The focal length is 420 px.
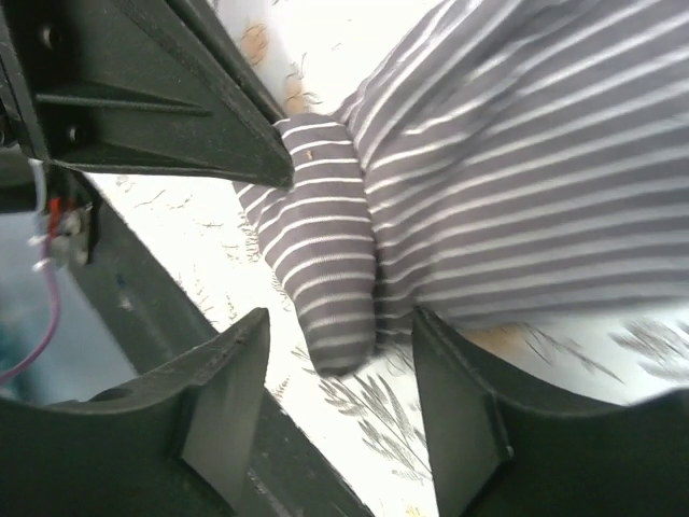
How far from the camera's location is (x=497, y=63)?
0.114 metres

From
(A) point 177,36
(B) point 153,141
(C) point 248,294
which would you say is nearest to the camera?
(A) point 177,36

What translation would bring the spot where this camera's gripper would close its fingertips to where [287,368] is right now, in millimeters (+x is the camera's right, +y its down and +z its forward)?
(-28, 35, 67)

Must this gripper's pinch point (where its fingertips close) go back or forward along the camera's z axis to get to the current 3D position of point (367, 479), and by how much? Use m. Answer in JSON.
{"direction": "forward", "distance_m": 0.044}

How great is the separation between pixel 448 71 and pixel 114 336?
14.07 inches

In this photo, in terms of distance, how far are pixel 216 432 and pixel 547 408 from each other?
0.064 meters

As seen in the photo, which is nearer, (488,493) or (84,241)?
(488,493)

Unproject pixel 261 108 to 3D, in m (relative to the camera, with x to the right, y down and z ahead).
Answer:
(-0.029, -0.053, 0.143)

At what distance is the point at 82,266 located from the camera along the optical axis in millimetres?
386

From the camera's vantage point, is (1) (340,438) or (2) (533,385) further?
(1) (340,438)

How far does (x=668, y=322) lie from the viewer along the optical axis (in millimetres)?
110

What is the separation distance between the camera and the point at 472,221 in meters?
0.130

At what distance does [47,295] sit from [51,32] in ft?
1.485

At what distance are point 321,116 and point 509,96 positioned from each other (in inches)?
2.49

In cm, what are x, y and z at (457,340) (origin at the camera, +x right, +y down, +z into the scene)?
(2.9, 2.0, 10.8)

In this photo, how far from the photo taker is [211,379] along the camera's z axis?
0.085m

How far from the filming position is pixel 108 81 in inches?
5.02

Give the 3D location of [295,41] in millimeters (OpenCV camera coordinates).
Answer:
(-20, -92, 174)

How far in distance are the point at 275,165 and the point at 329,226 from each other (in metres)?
0.029

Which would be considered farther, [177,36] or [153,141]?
[153,141]

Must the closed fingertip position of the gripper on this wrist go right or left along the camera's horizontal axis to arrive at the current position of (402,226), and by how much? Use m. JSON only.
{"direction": "right", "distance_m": 0.020}

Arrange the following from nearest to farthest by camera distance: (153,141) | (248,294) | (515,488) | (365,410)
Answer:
(515,488) → (153,141) → (365,410) → (248,294)

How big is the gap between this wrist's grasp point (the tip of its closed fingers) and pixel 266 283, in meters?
0.077

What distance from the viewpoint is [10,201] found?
0.360 metres

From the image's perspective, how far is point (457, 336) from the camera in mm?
113

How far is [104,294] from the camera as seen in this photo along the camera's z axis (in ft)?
1.193

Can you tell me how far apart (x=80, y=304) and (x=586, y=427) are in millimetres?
464
